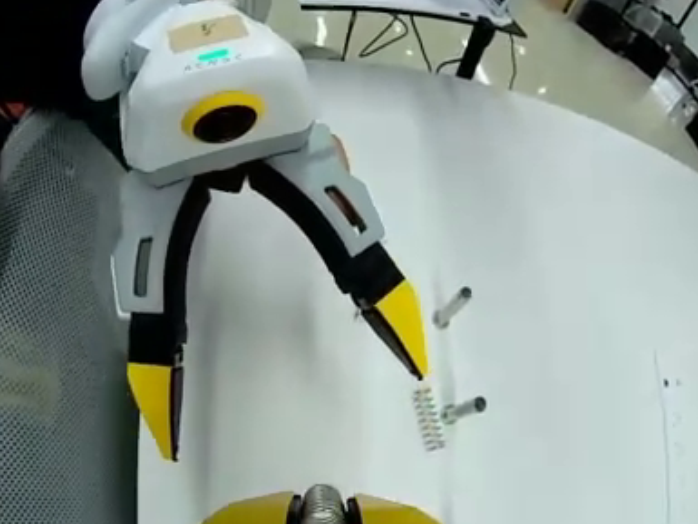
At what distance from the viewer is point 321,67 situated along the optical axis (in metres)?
0.515

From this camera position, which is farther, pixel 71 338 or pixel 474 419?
pixel 474 419

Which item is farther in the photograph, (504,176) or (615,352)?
(504,176)

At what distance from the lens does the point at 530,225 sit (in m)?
0.417

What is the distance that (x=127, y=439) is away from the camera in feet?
0.887

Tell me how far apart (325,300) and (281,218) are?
0.095 m

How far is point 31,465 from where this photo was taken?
0.551 feet

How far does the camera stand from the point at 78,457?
211 mm

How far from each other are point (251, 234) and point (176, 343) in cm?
21.4

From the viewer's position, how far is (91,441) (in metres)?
0.230

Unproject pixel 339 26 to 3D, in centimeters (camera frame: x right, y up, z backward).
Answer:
(-2.1, 143.9, -201.2)

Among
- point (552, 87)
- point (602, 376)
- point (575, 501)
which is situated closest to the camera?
point (575, 501)

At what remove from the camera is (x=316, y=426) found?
0.909 feet

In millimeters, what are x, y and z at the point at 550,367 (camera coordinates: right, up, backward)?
(201, -95, -333)

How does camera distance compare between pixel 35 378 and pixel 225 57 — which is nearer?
pixel 225 57

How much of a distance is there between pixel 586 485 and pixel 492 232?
11.08 inches

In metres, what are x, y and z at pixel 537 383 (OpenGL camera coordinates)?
(0.182, -0.107, -0.322)

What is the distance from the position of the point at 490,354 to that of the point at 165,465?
296 mm

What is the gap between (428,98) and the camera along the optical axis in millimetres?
509

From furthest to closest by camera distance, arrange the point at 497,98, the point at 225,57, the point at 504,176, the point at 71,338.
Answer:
1. the point at 497,98
2. the point at 504,176
3. the point at 71,338
4. the point at 225,57

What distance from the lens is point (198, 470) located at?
245 mm

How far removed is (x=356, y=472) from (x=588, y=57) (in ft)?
13.372

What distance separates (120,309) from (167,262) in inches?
1.17
